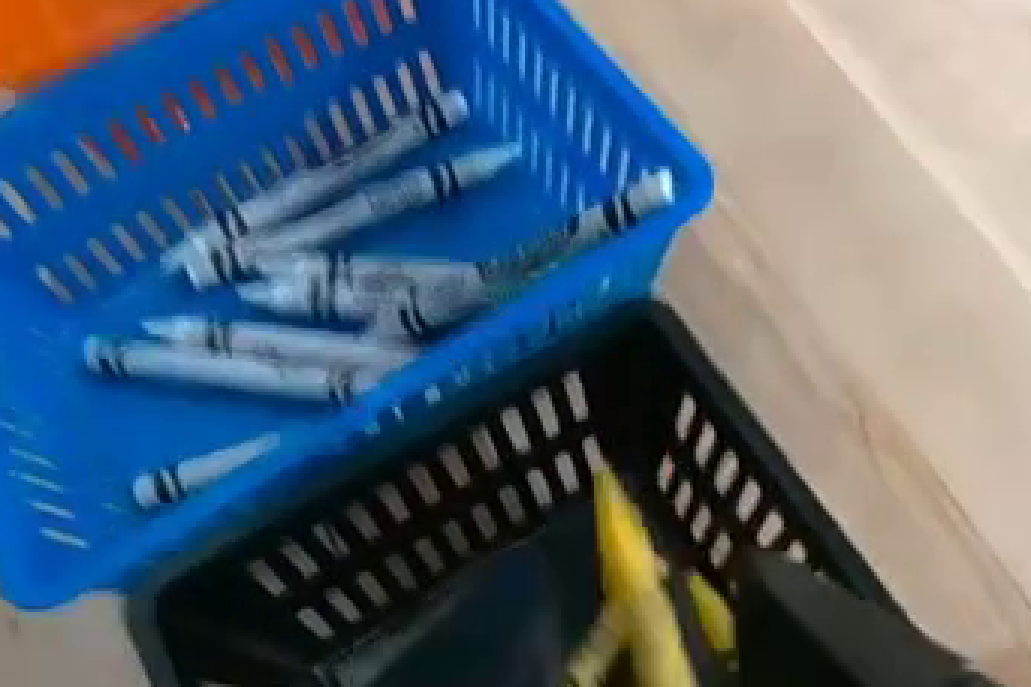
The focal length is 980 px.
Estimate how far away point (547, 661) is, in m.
0.09
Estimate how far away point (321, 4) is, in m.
0.24
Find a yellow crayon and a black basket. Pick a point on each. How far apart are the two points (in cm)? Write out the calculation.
Yellow crayon: at (661, 670), depth ≈ 18.8 cm
Black basket: at (260, 613), depth ≈ 19.1 cm
Gap in the image plane ≈ 7.9 cm
Depth gap = 19.1 - 18.8 = 0.3 cm
Distance = sqrt(gap in the image plane^2 + depth gap^2) = sqrt(7.9^2 + 0.3^2) = 7.9 cm
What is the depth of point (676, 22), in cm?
28.6
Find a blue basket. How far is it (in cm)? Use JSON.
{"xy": [19, 224], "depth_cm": 23.1}
